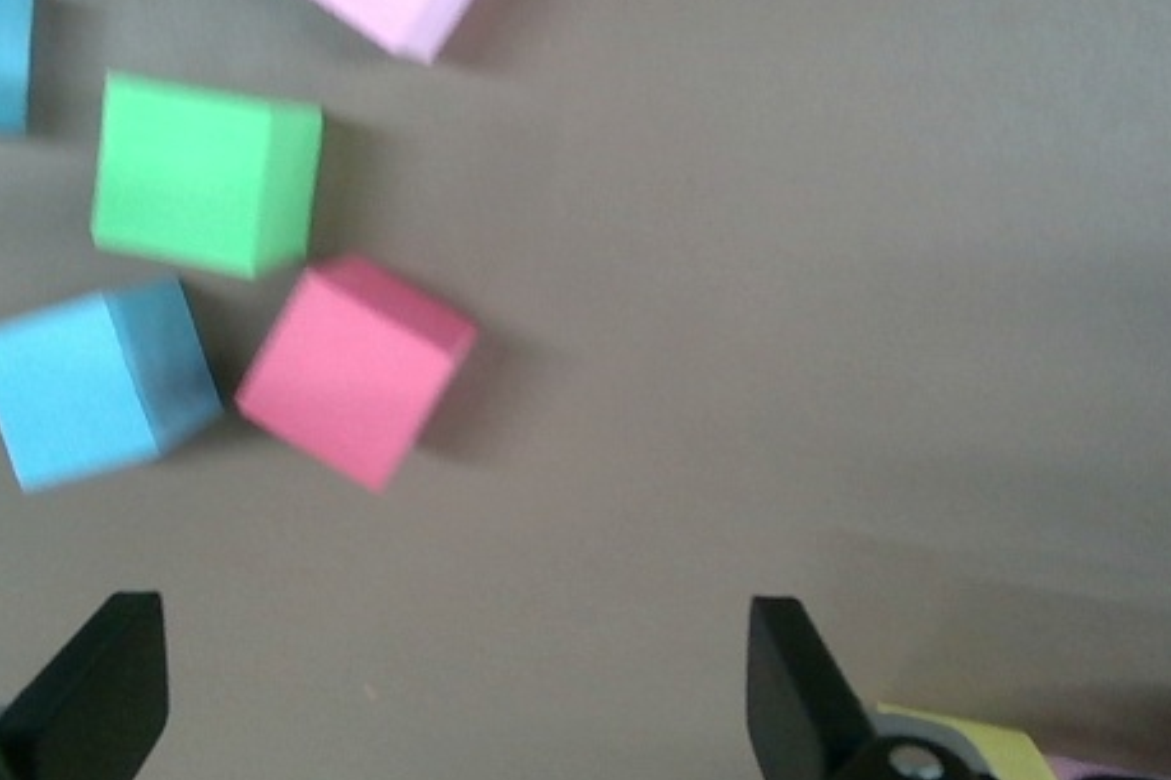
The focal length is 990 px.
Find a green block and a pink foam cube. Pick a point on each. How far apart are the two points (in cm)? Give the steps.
Green block: pixel (207, 172), depth ≈ 34.9 cm
Pink foam cube: pixel (348, 375), depth ≈ 35.5 cm
Gap across the image ≈ 8.7 cm
Depth gap = 35.5 - 34.9 = 0.6 cm
Distance = √(gap across the image² + depth gap²) = √(8.7² + 0.6²) = 8.7 cm
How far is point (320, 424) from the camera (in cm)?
35.9
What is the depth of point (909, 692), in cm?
40.9
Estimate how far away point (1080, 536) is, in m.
0.391
